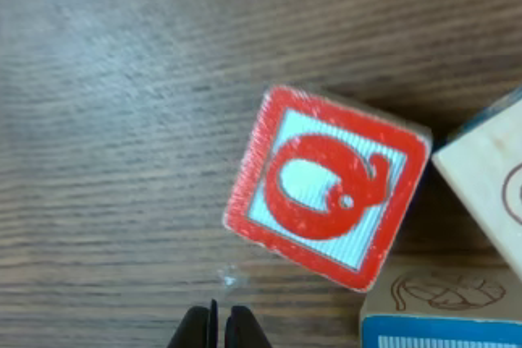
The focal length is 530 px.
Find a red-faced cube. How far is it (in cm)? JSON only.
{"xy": [333, 161], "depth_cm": 9.1}
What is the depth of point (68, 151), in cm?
15.1
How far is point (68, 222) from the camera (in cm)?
15.2
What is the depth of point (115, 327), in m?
0.148
